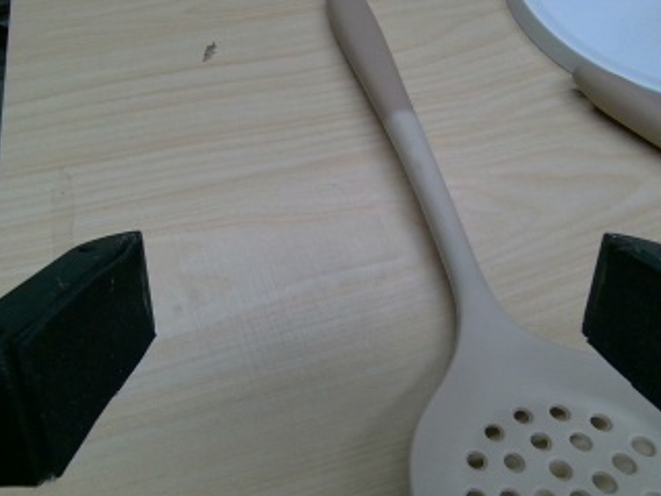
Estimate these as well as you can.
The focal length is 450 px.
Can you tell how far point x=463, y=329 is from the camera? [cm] 17.2 centimeters.
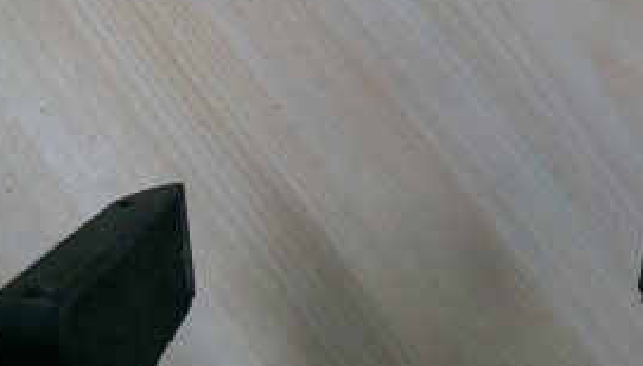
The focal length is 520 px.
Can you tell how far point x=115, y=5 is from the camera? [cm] 14.1 centimeters.
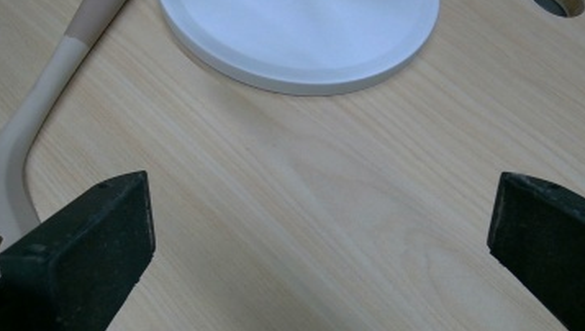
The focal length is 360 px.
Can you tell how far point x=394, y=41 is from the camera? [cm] 24.1 centimeters.
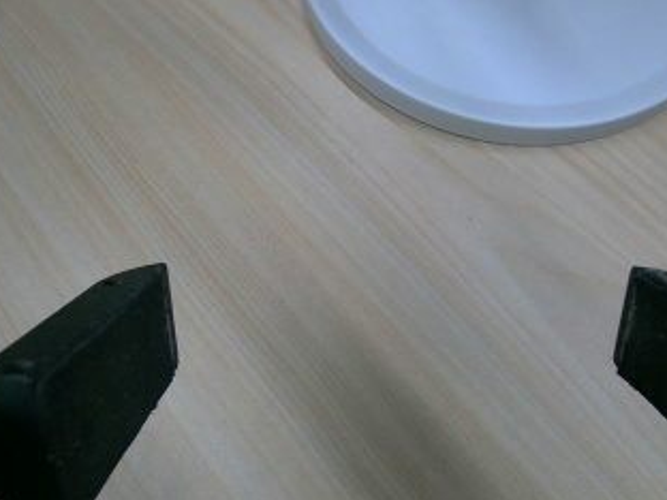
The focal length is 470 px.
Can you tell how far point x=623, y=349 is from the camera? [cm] 8.9 centimeters.
